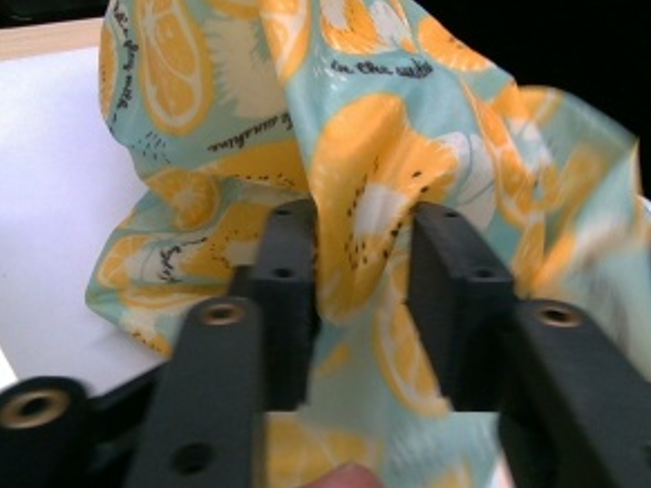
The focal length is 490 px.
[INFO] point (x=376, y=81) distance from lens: 4.8 in
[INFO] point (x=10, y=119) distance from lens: 11.5 in
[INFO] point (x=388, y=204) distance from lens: 4.3 in
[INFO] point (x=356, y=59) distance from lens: 4.9 in
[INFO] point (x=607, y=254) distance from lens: 5.9 in
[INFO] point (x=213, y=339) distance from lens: 2.7 in
